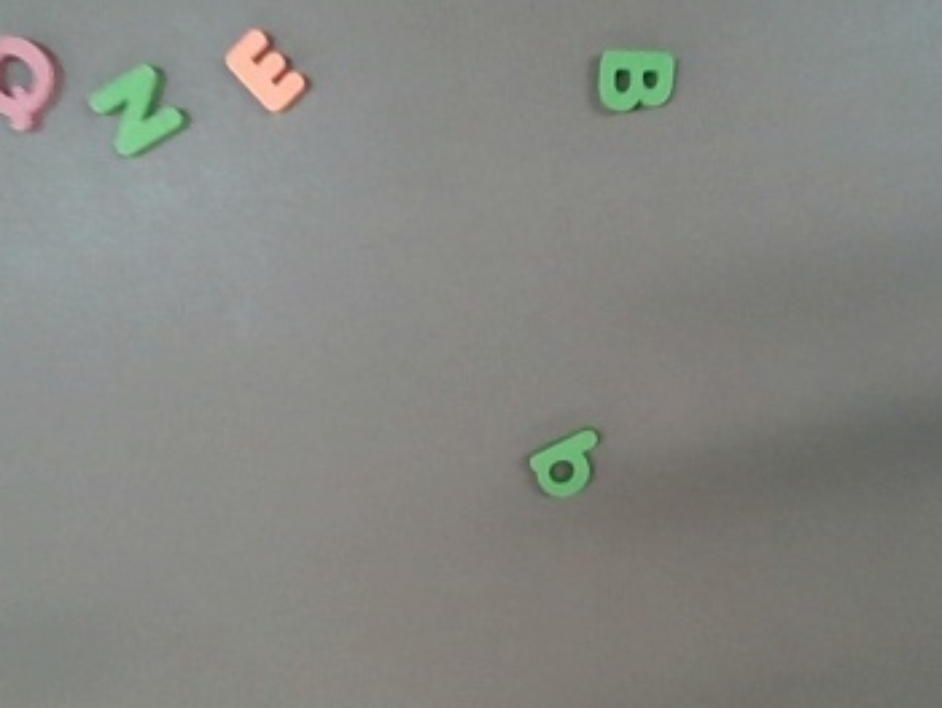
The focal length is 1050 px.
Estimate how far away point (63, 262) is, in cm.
47.9
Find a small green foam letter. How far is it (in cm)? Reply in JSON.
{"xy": [633, 76], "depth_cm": 45.5}
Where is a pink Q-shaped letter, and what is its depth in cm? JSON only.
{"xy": [25, 103], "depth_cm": 46.1}
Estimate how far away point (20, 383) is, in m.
0.488
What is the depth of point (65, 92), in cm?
46.7
